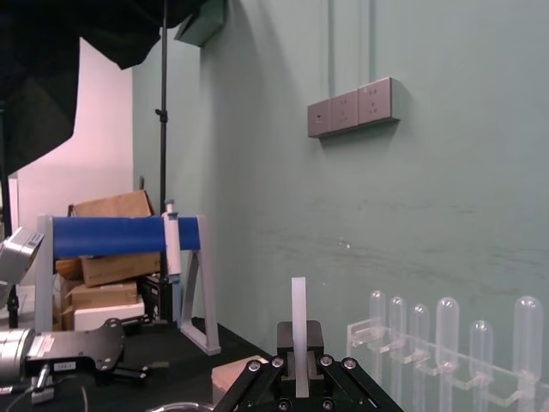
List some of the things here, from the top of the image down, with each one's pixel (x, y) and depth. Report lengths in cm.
- black cloth: [39, 49], 112.2 cm
- brown cardboard box: [69, 269], 199.3 cm
- small cardboard box: [105, 270], 173.3 cm
- brown cardboard box: [97, 271], 171.4 cm
- brown cardboard box: [81, 297], 159.9 cm
- black light stand: [13, 301], 97.0 cm
- clear test tube: [377, 302], 30.1 cm
- clear test tube: [397, 309], 28.2 cm
- clear test tube: [528, 314], 20.8 cm
- clear test tube: [419, 315], 26.1 cm
- small cardboard box: [68, 315], 175.1 cm
- white box: [92, 318], 156.9 cm
- clear test tube rack: [398, 333], 28.2 cm
- clear test tube: [481, 333], 22.1 cm
- clear test tube: [447, 336], 24.0 cm
- black cloth: [188, 378], 57.4 cm

